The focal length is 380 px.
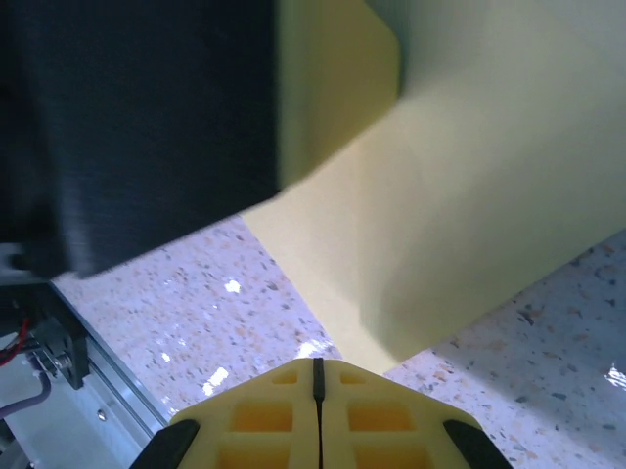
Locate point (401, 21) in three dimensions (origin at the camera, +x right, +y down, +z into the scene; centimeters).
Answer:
(1.9, -4.6, 8.1)

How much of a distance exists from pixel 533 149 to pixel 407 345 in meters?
0.059

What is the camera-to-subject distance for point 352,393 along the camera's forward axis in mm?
72

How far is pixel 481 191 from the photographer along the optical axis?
8.1 cm

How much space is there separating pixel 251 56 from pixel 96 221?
0.107 feet

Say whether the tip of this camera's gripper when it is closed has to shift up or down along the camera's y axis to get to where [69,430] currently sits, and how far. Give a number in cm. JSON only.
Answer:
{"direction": "down", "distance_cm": 16.3}

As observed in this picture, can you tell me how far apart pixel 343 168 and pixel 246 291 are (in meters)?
0.065

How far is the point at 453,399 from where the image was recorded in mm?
101

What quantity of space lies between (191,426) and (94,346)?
9.97 inches

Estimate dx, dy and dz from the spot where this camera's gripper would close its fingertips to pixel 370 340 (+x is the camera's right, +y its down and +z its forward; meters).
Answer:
(0.015, -0.005, 0.020)

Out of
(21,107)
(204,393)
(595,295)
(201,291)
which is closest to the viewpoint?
(21,107)

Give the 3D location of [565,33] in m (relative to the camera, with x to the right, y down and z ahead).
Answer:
(0.043, -0.035, 0.065)

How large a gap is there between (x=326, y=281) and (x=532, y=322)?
0.056m

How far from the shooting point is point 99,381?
28.4cm

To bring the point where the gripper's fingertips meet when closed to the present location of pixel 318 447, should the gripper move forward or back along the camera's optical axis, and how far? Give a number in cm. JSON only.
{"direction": "back", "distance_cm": 3.6}

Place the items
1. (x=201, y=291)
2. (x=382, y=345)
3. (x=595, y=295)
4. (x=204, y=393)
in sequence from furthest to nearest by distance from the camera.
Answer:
(x=204, y=393) > (x=201, y=291) > (x=382, y=345) > (x=595, y=295)

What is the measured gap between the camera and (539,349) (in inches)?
3.30

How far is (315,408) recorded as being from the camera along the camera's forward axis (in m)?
0.067

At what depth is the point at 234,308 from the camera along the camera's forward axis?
0.150 m

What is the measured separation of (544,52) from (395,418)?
0.234 ft

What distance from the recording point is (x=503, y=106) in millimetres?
74

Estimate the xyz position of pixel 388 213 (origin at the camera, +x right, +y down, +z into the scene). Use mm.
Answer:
(19, -6, 97)

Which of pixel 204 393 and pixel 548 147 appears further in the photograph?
pixel 204 393

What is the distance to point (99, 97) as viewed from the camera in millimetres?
50

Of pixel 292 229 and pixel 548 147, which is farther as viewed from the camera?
pixel 292 229

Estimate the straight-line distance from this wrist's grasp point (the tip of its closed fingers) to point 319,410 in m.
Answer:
0.027

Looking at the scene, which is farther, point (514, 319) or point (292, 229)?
point (292, 229)
